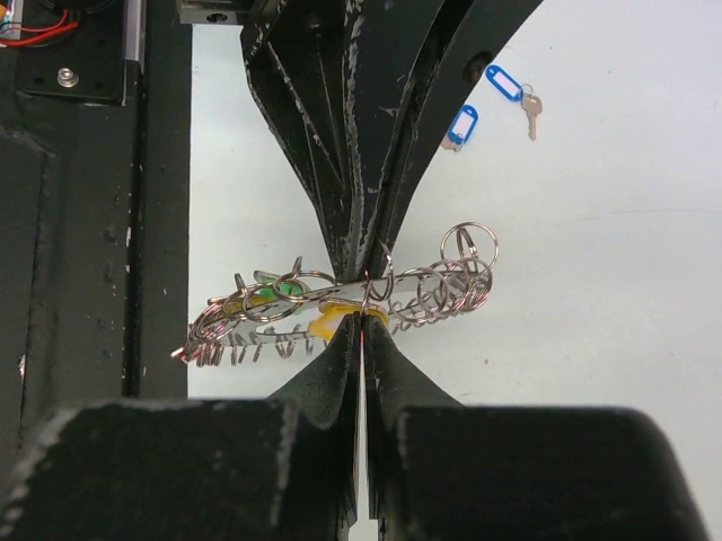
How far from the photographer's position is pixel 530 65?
18.96 inches

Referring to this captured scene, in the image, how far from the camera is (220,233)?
0.36 meters

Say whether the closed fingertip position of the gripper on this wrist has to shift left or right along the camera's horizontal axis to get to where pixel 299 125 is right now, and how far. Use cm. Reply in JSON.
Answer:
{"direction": "left", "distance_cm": 2.1}

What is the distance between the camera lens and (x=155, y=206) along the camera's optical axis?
13.84 inches

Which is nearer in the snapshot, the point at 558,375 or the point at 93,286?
the point at 93,286

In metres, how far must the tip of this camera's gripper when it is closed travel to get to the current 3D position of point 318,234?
0.23

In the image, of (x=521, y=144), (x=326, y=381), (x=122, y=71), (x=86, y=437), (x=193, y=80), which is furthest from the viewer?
(x=521, y=144)

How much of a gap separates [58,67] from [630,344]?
22.21 inches

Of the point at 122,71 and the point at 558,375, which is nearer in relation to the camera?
the point at 122,71

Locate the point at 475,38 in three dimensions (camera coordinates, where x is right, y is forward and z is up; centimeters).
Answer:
(2.5, 10.2, 5.5)

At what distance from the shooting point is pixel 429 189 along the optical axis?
0.41 metres

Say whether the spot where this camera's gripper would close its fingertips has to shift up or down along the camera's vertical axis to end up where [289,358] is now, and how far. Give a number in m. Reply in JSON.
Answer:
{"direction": "down", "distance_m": 0.051}

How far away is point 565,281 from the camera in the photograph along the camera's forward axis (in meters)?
0.43

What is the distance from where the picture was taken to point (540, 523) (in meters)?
0.03

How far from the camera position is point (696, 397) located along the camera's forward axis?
445 millimetres

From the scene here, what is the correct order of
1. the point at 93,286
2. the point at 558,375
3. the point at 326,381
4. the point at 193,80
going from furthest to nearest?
1. the point at 558,375
2. the point at 193,80
3. the point at 93,286
4. the point at 326,381

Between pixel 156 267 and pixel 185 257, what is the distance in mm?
23

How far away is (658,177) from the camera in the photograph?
1.634 feet

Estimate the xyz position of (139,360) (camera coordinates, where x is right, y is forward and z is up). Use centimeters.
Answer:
(-16.8, 32.4, -6.4)

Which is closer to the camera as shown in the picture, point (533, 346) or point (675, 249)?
point (533, 346)

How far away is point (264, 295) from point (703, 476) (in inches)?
19.37

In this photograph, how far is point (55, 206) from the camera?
0.32 meters

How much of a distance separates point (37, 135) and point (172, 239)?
0.12 m

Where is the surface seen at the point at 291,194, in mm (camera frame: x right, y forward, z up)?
(-64, 378, 68)

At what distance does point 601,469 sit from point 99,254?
367 millimetres

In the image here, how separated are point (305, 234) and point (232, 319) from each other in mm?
220

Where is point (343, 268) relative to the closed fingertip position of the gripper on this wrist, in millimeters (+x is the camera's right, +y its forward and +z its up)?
(-7, 3, 18)
